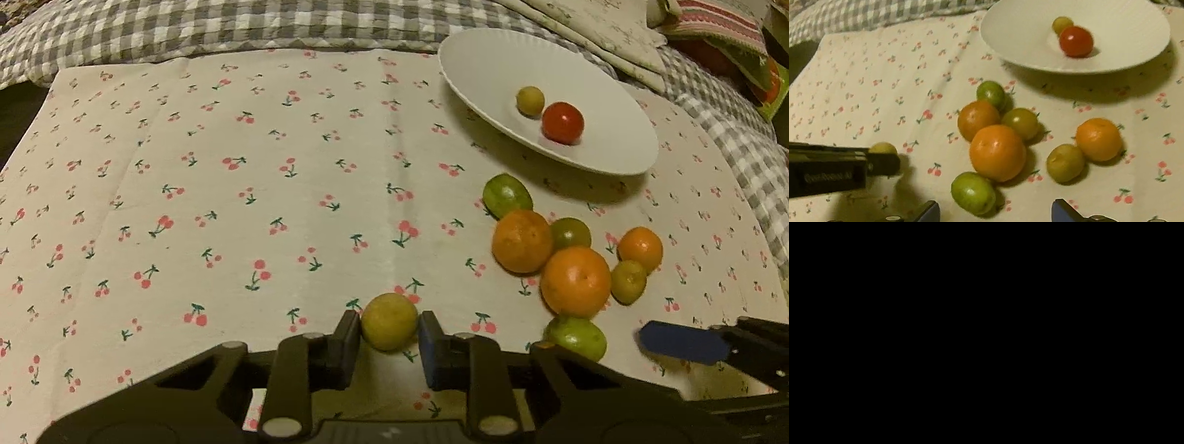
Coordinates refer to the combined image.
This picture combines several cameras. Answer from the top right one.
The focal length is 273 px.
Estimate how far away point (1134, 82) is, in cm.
24.3
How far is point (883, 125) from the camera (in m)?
0.279
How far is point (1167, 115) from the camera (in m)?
0.212
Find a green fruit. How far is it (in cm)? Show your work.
Location: (973, 192)
Edge pixels: (952, 181), (996, 205)
Span in pixels = √((996 - 952)² + (205 - 181)²) = 50 px
Actual span ≈ 3.6 cm
Depth = focal length · actual span / span in pixels = 273 · 3.6 / 50 = 19.7 cm
